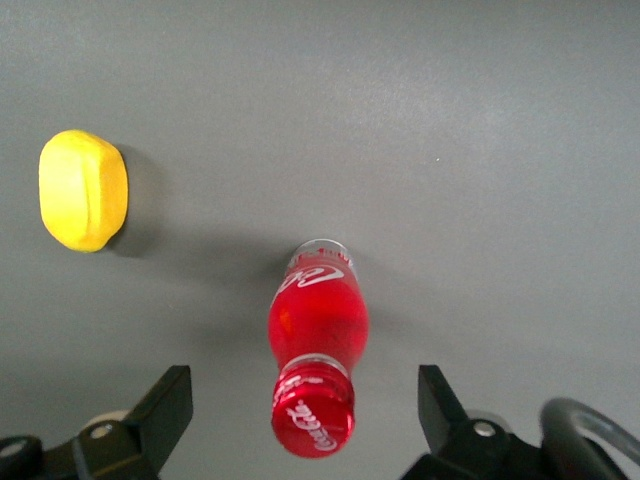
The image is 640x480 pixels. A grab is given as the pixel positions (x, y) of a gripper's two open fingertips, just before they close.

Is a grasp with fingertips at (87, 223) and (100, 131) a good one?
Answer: No

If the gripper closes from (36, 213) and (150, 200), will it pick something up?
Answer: Yes

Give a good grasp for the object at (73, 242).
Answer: [[37, 213], [150, 169]]

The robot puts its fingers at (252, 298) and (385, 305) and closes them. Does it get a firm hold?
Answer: No

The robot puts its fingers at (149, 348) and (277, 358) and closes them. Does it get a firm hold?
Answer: No

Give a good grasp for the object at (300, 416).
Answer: [[252, 357], [380, 361]]

